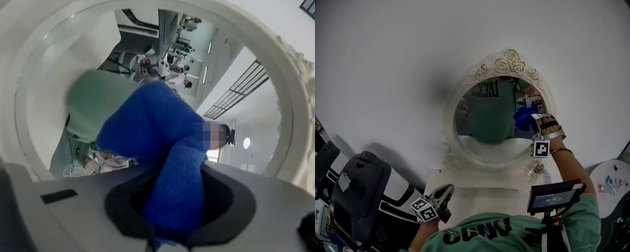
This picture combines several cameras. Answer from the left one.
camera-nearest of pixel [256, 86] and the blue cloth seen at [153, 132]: The blue cloth seen at [153, 132].
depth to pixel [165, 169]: 8.8 centimetres.
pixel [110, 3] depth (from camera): 21.7 centimetres.
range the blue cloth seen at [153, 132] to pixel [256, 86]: 431.9 centimetres.
